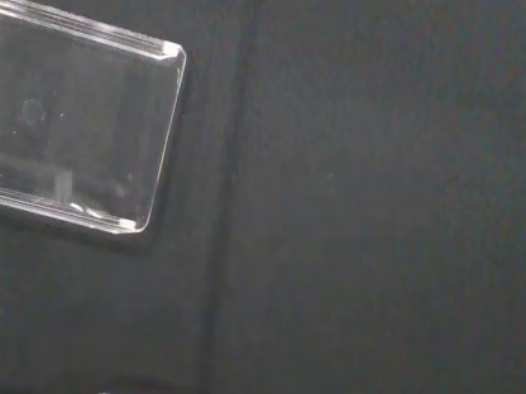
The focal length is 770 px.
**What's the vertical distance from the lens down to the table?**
12.9 inches.

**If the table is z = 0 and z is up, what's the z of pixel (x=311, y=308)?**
0.0 inches.

